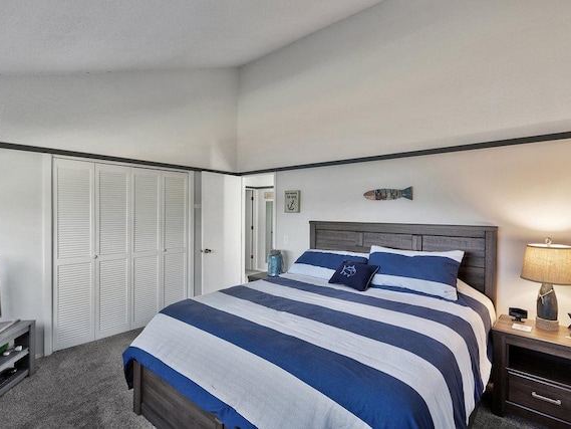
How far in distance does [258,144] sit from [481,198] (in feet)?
10.0

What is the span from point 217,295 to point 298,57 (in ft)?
10.7

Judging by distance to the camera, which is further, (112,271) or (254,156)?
(254,156)

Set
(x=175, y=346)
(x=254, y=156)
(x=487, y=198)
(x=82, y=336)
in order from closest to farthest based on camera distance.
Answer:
(x=175, y=346) → (x=487, y=198) → (x=82, y=336) → (x=254, y=156)

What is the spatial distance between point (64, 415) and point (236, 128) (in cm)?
394

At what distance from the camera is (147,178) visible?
387 cm

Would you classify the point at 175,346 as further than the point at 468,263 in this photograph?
No

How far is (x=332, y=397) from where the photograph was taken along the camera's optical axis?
1.23m

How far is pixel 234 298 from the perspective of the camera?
2361mm

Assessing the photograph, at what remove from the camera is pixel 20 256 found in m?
3.00

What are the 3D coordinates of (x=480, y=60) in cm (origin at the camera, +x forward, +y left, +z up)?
(261, -173, 136)

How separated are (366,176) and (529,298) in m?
1.86

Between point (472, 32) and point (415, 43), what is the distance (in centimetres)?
51

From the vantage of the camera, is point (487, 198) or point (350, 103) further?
point (350, 103)

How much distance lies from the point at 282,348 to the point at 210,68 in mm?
4169

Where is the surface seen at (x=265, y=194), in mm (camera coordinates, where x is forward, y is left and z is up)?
(6924, 442, 459)

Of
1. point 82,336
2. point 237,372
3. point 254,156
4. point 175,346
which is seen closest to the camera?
point 237,372

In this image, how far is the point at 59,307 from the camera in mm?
3246

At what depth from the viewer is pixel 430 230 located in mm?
2871

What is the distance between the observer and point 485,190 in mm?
2605

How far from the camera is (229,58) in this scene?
424 centimetres

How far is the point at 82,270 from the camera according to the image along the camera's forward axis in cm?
340

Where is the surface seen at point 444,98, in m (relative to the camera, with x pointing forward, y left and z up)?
(2.83, -1.52, 1.10)
